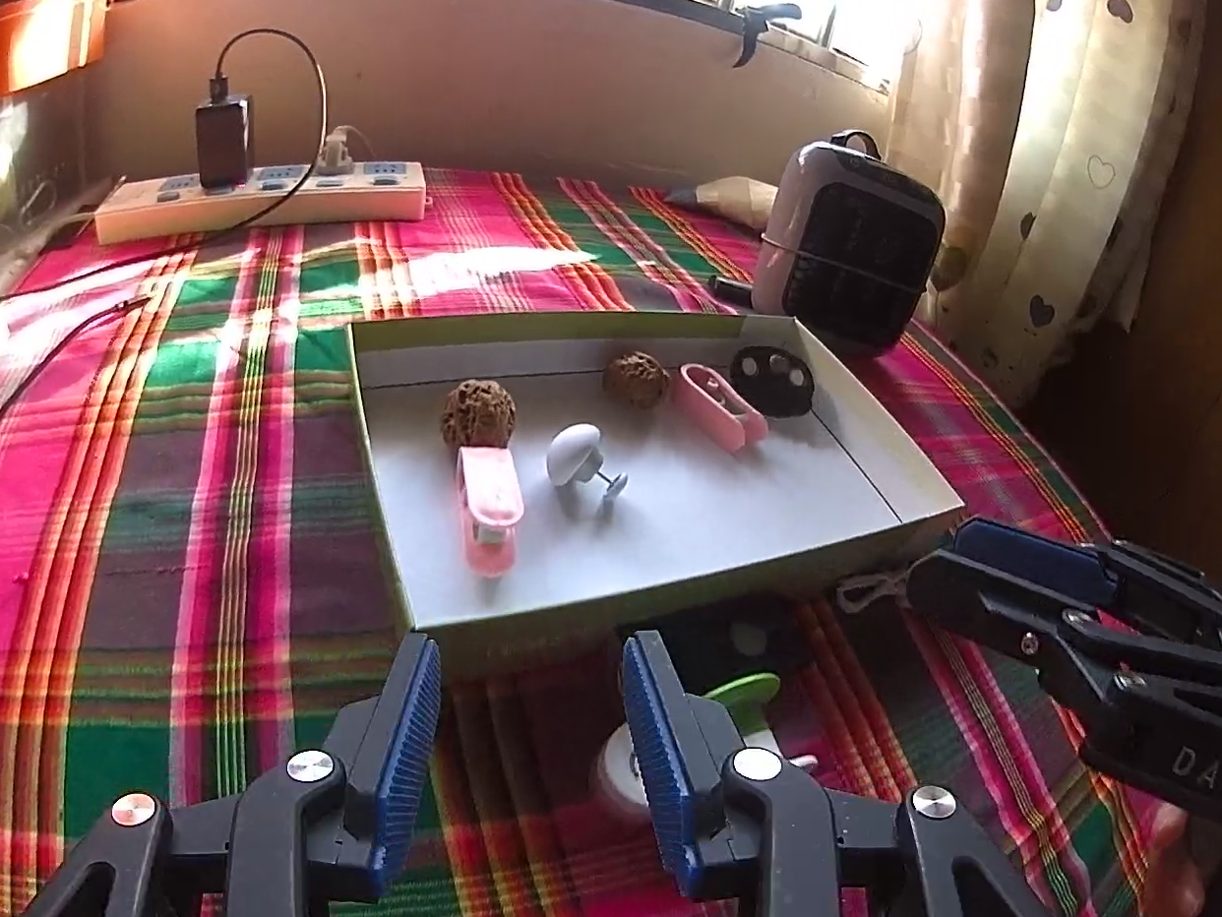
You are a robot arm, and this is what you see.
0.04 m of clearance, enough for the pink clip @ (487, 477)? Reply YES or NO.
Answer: YES
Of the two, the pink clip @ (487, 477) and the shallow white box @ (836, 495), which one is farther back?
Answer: the shallow white box
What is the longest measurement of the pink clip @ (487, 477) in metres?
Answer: 0.044 m
